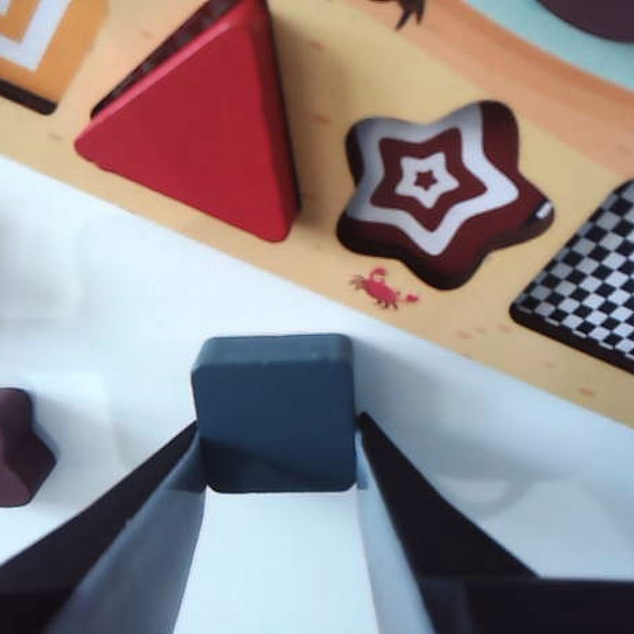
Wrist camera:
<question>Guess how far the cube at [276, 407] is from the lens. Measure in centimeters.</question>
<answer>Looks like 11.9cm.</answer>
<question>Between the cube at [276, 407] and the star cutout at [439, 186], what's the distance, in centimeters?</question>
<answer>Somewhere around 5.1cm.</answer>
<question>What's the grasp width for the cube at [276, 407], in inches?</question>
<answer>Looks like 1.2in.</answer>
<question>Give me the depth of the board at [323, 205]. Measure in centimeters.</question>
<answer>I'd estimate 10.2cm.</answer>
